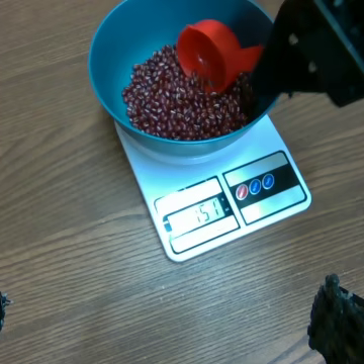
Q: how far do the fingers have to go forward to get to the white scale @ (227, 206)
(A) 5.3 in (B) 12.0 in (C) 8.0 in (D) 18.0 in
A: (C) 8.0 in
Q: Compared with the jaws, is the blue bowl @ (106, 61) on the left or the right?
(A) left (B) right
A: (A) left
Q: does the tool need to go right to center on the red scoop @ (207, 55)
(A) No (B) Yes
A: (B) Yes
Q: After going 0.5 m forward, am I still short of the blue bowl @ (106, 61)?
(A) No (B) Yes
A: (A) No
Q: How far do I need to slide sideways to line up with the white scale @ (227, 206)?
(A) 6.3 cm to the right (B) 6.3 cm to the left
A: (A) 6.3 cm to the right
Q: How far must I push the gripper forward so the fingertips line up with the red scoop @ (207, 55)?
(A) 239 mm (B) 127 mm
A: (A) 239 mm
